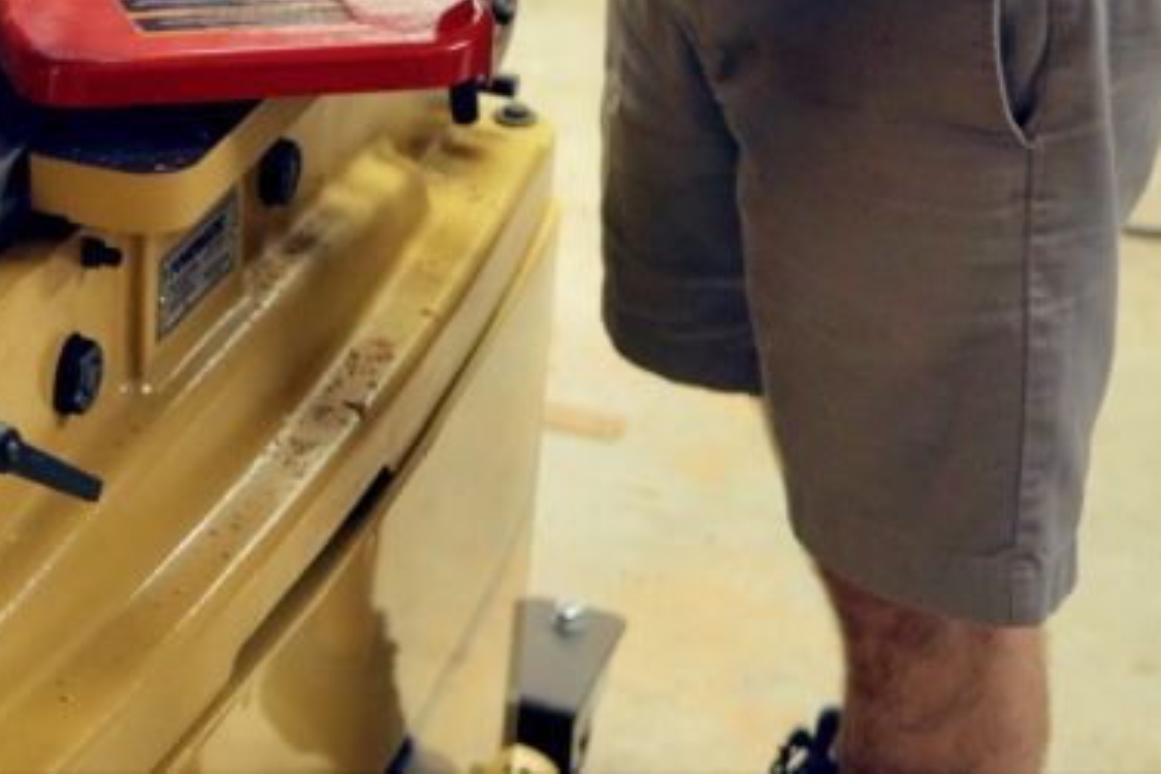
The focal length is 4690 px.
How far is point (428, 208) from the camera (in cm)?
276.2
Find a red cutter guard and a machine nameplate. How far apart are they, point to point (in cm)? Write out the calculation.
Red cutter guard: pixel (246, 1), depth: about 242.3 cm
Machine nameplate: pixel (236, 7), depth: about 241.5 cm
Difference in the image plane: about 0.6 cm
Depth difference = 242.3 - 241.5 = 0.8 cm
Straight-line distance = sqrt(difference in the image plane^2 + depth difference^2) = sqrt(0.6^2 + 0.8^2) = 1.0 cm
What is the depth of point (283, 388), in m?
2.557
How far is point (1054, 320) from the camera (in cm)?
258.1
